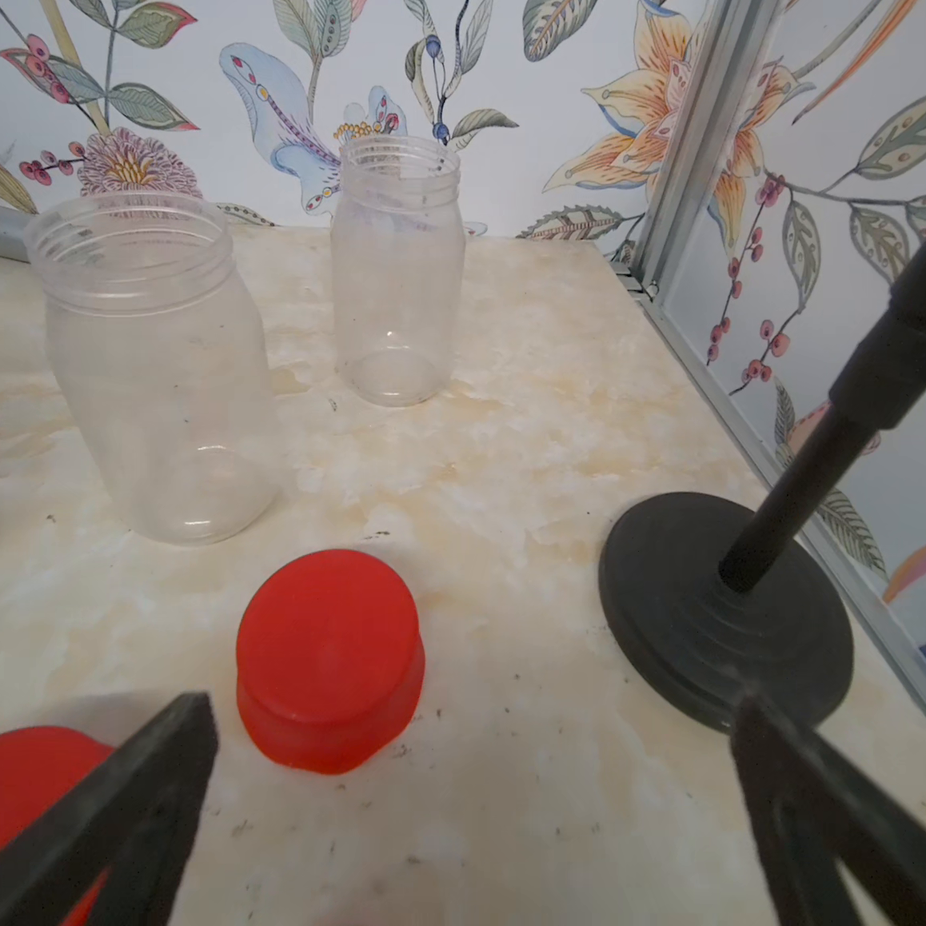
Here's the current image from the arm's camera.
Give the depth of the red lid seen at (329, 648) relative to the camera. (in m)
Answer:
Looks like 0.194 m.
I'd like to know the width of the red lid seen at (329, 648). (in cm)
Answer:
I'd say 6.5 cm.
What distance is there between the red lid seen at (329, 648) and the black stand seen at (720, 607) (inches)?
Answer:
Close to 6.7 in.
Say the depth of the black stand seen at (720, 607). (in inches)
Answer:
About 9.5 in from the camera.
